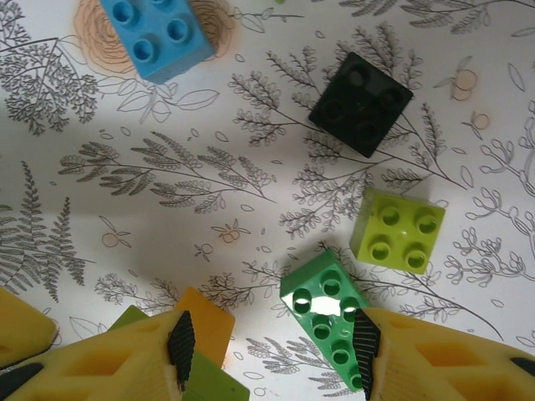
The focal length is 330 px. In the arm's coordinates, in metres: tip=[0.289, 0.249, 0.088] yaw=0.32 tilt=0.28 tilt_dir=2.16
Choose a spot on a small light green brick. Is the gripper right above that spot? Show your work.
Small light green brick: at (396, 227)
Spot straight below the gripper: (283, 245)
Gap right in the picture ~ 0.051 m
Gap up in the picture ~ 0.014 m
Picture right, in the arm's axes = (cos(yaw), sin(yaw)) = (cos(0.32), sin(0.32)) = (0.949, 0.315)
Picture up, in the arm's axes = (-sin(yaw), cos(yaw)) = (-0.315, 0.949)
Move = gap right * picture right + gap up * picture up = 0.051 * (0.949, 0.315) + 0.014 * (-0.315, 0.949) = (0.044, 0.029) m
New position = tip + move = (0.289, 0.249) + (0.044, 0.029) = (0.333, 0.278) m
Length of the move = sqrt(0.044**2 + 0.029**2) = 0.053 m
Lined up (within 0.02 m)? 0.053 >= 0.02, so no
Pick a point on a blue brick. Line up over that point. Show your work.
Blue brick: at (164, 39)
Spot straight below the gripper: (283, 245)
Gap right in the picture ~ -0.046 m
Gap up in the picture ~ 0.093 m
Picture right, in the arm's axes = (cos(yaw), sin(yaw)) = (cos(0.32), sin(0.32)) = (0.949, 0.315)
Picture up, in the arm's axes = (-sin(yaw), cos(yaw)) = (-0.315, 0.949)
Move = gap right * picture right + gap up * picture up = -0.046 * (0.949, 0.315) + 0.093 * (-0.315, 0.949) = (-0.073, 0.074) m
New position = tip + move = (0.289, 0.249) + (-0.073, 0.074) = (0.216, 0.323) m
Length of the move = sqrt((-0.073)**2 + 0.074**2) = 0.104 m
Lined up already (within 0.02 m)? 0.104 >= 0.02, so no
